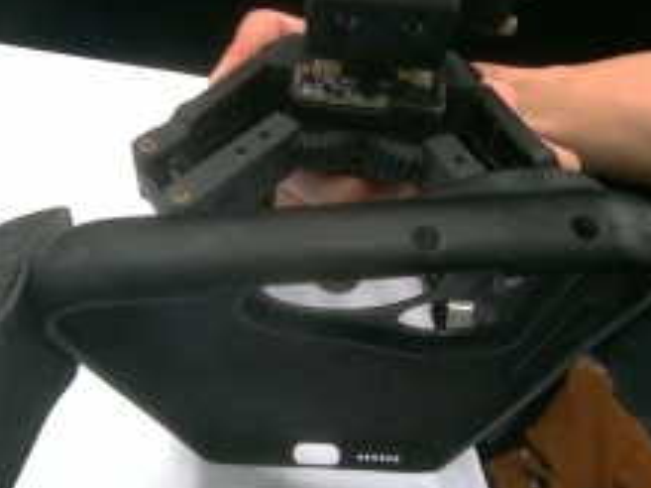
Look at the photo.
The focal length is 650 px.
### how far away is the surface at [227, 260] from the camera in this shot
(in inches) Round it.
Close to 3 in.

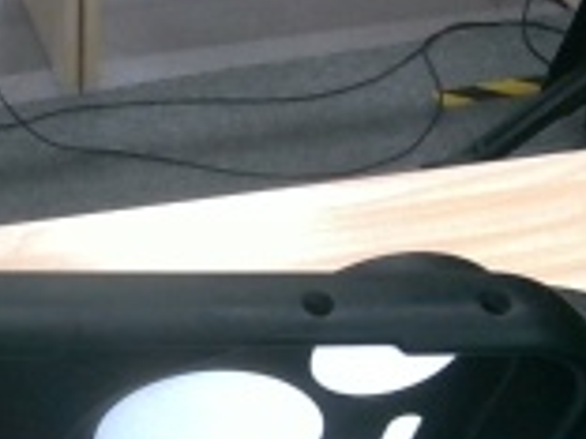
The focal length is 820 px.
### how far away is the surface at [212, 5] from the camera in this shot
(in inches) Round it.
Close to 73 in.

